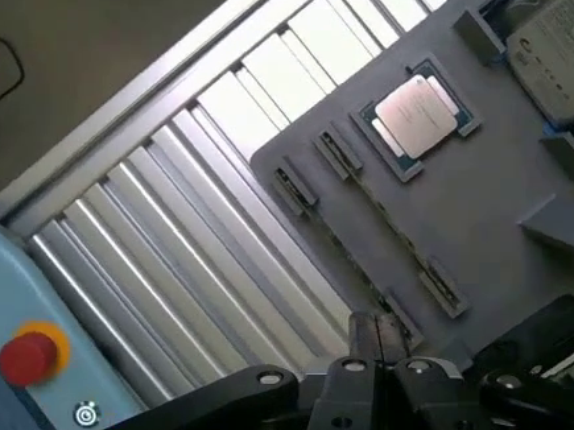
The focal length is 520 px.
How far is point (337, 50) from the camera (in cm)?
34.6
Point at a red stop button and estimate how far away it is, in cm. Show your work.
Pixel: (28, 359)
Opposite edges: (19, 337), (37, 382)
Size in the image = sqrt((37 - 19)^2 + (382 - 337)^2) = 48 px
Actual size ≈ 2.8 cm
Depth = focal length * actual size / size in the image = 520 * 2.8 / 48 = 30.3 cm
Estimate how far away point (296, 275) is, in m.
0.353
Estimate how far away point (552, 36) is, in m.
0.260
